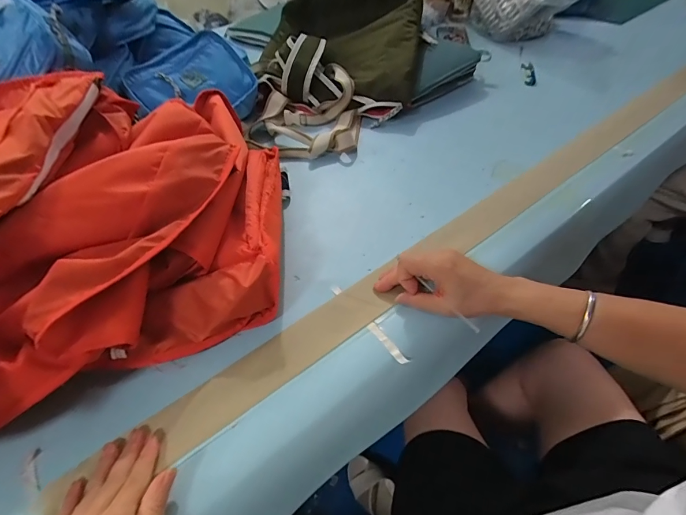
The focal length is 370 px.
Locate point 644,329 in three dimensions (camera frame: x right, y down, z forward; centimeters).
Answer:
(28.1, 6.8, 34.4)

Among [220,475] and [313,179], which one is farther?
[313,179]

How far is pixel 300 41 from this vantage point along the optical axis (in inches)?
27.96

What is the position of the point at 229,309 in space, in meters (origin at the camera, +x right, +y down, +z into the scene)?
(-0.123, 0.057, 0.399)

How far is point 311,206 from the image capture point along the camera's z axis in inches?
23.10

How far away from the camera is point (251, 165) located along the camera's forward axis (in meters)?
0.547

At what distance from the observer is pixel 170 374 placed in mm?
405

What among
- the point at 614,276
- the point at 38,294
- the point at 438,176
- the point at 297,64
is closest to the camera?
the point at 38,294

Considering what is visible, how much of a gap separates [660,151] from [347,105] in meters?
0.550

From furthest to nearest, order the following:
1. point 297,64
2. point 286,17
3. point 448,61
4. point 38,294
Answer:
1. point 286,17
2. point 448,61
3. point 297,64
4. point 38,294

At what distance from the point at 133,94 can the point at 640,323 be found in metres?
0.775

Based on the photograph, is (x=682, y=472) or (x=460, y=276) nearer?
(x=460, y=276)

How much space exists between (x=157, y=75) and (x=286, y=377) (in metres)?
0.570

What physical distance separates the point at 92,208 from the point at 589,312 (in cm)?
50.8

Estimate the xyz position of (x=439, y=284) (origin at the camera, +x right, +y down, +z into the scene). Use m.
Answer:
(0.105, 0.029, 0.401)

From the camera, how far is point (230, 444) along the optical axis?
35.4 cm

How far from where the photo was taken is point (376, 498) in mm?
867

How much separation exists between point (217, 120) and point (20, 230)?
28.1cm

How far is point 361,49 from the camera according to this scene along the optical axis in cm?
76.5

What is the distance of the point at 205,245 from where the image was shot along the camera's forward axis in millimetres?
419

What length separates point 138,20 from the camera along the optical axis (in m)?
0.676

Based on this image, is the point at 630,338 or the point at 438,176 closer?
the point at 630,338

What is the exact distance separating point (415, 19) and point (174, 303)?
26.24 inches
